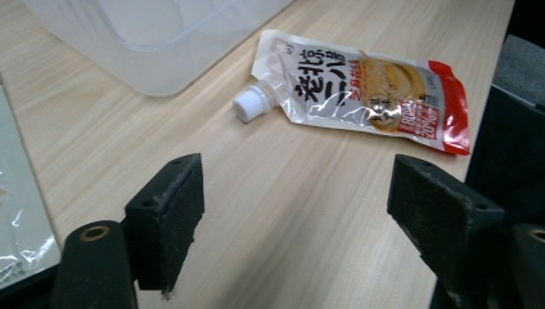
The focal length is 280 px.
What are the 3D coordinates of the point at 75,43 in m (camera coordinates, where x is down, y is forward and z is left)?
(-0.077, 0.192, 0.136)

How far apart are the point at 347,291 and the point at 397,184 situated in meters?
0.084

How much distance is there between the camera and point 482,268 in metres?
0.063

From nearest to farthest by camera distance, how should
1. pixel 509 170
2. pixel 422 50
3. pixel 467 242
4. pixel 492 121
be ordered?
1. pixel 467 242
2. pixel 422 50
3. pixel 509 170
4. pixel 492 121

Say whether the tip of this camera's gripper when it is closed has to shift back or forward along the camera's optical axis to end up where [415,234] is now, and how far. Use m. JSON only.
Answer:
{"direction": "back", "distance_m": 0.030}

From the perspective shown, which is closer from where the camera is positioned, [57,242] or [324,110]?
[57,242]

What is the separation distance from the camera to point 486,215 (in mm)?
61

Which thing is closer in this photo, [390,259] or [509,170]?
[390,259]

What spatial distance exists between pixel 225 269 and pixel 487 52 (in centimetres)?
30.8

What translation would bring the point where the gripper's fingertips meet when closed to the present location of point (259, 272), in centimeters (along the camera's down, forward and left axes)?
(5.5, 3.2, 1.7)

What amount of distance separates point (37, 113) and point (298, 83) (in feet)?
0.559

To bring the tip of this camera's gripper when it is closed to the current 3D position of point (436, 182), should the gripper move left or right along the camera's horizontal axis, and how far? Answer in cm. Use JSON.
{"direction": "right", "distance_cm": 3.1}

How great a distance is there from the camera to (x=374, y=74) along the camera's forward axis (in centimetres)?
20.2

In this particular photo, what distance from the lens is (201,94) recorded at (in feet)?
0.653

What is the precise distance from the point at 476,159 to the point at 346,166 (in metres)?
0.206

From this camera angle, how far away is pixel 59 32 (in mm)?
196

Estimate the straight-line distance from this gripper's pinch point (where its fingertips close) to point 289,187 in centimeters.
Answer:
6.0

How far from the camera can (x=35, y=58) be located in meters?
0.198

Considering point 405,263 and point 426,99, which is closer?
point 405,263

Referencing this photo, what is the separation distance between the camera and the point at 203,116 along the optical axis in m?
0.190

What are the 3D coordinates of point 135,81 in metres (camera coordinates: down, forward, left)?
(-0.046, 0.175, 0.086)

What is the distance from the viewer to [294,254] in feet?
0.494

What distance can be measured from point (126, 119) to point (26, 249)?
87 millimetres

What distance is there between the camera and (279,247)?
0.151 meters

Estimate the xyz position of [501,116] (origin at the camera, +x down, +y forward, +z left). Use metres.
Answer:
(-0.044, 0.322, -0.270)

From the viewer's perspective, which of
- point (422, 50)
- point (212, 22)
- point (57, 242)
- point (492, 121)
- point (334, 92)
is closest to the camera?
point (57, 242)
